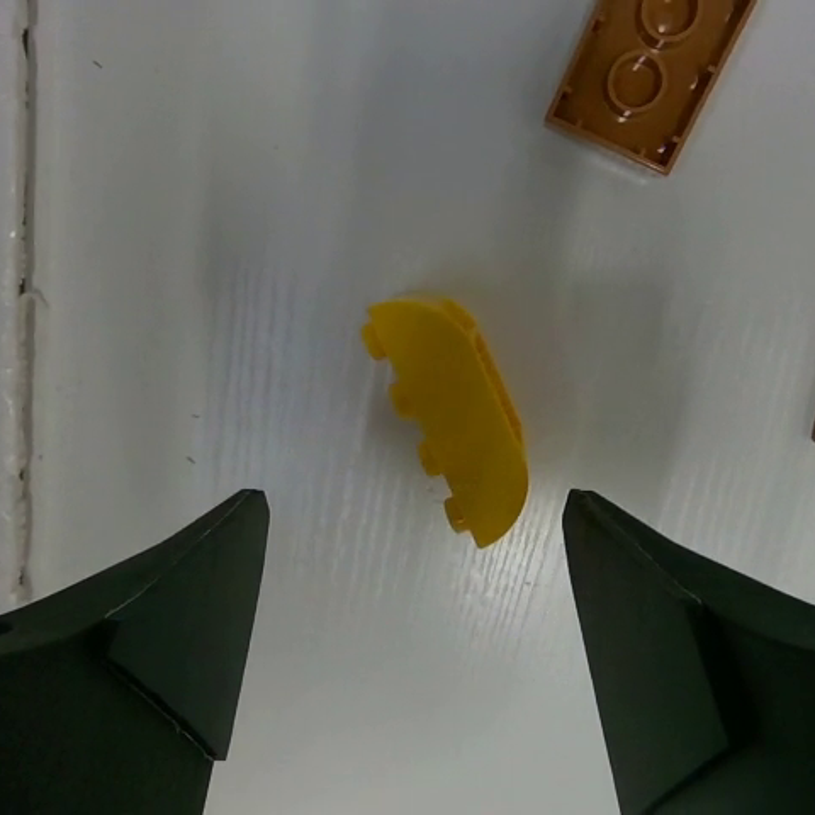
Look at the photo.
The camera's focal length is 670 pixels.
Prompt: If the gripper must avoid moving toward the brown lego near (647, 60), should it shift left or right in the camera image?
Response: left

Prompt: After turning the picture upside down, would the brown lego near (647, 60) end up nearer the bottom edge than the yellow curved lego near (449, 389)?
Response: yes

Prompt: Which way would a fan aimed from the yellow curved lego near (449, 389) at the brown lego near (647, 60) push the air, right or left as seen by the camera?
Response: right

